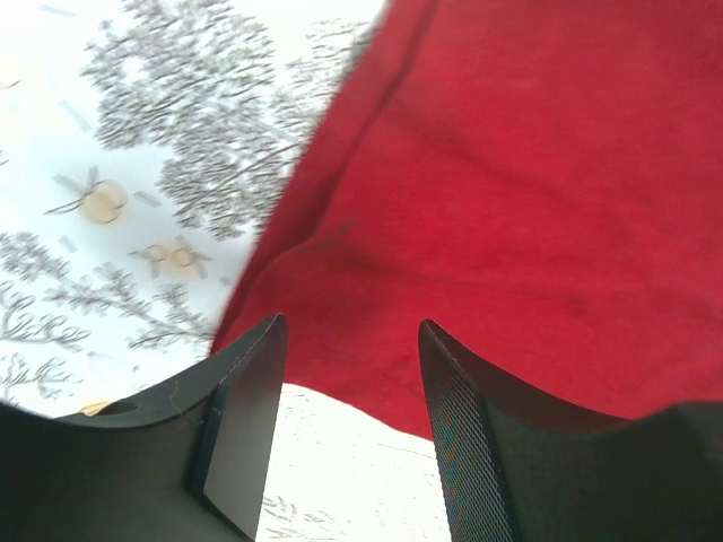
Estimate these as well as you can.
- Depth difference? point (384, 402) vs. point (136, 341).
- 30 mm
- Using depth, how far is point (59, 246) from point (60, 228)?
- 7 mm
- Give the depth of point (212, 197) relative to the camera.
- 147 mm
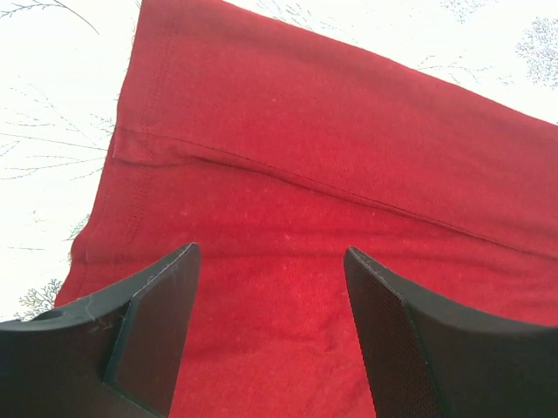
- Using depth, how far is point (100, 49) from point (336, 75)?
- 160 mm
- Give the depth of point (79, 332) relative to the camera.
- 60 mm
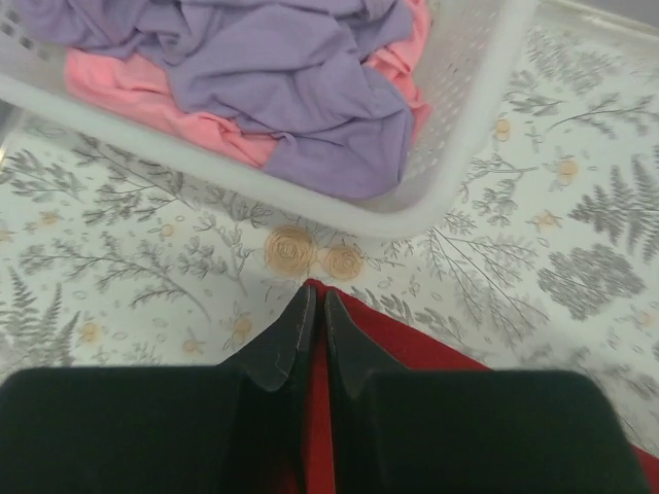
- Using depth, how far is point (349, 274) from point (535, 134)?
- 180 mm
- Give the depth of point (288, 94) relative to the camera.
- 272 mm
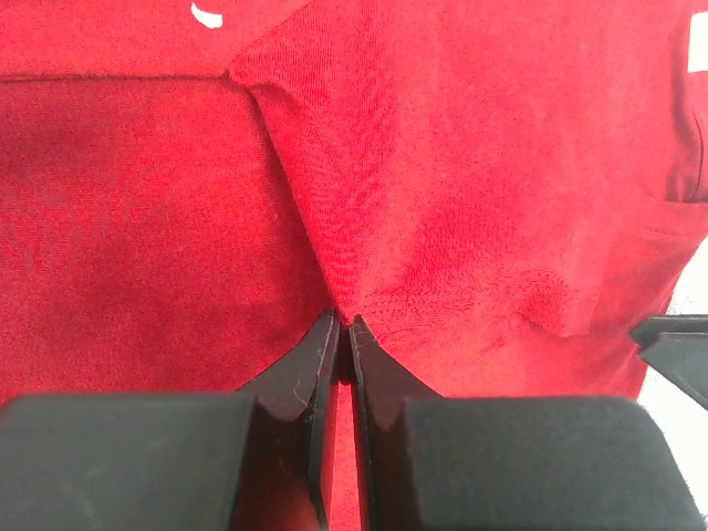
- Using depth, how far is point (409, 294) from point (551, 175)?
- 84 mm
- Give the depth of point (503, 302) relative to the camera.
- 198 mm
